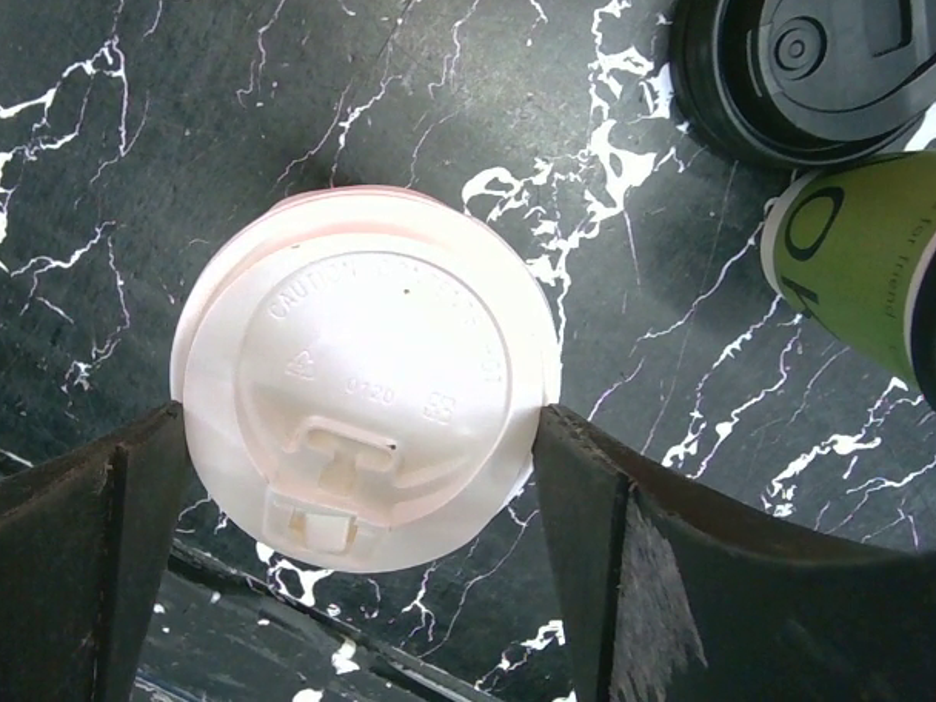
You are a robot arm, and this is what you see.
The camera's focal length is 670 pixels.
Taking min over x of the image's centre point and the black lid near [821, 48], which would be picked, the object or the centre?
the centre

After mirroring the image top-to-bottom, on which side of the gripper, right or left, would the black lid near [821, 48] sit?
right

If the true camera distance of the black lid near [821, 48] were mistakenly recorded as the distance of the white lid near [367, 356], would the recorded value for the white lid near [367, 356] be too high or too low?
too high

